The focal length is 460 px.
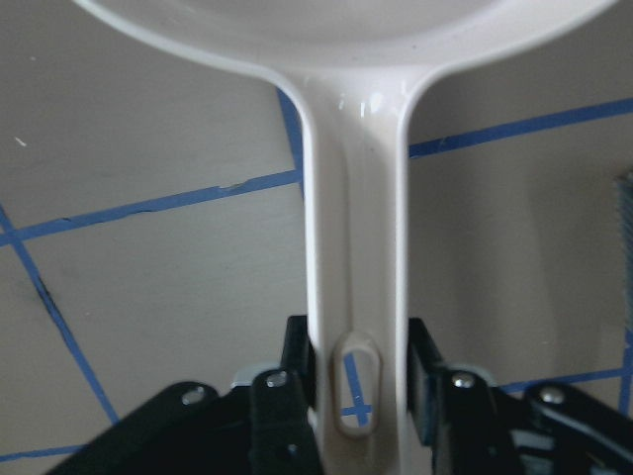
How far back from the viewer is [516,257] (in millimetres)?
343

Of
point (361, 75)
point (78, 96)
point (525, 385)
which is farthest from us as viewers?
point (525, 385)

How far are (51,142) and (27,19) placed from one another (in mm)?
77

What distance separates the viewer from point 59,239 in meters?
0.341

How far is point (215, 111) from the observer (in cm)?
30.6

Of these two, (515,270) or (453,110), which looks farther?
(515,270)

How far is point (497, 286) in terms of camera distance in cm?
35.2

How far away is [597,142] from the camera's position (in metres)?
0.313

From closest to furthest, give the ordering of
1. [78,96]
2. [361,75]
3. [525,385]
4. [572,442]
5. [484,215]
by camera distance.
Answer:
[572,442]
[361,75]
[78,96]
[484,215]
[525,385]

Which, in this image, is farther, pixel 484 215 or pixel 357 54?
pixel 484 215

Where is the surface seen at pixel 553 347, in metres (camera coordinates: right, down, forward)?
(0.188, 0.090, 0.369)

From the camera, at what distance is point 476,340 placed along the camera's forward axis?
369 mm

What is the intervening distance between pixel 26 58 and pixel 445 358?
371 millimetres

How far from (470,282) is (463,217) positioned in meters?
0.054

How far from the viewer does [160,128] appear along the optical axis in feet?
1.015

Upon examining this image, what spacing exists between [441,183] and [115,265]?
0.822 feet

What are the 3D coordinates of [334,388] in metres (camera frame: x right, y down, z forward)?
(0.005, 0.050, 0.149)

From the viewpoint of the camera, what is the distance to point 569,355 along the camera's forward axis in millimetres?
371

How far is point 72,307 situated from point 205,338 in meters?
0.107

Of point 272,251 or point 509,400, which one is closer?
point 509,400

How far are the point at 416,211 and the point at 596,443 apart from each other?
246mm

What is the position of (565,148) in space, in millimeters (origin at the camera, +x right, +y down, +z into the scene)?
(168, -60, 314)

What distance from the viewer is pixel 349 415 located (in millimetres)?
282
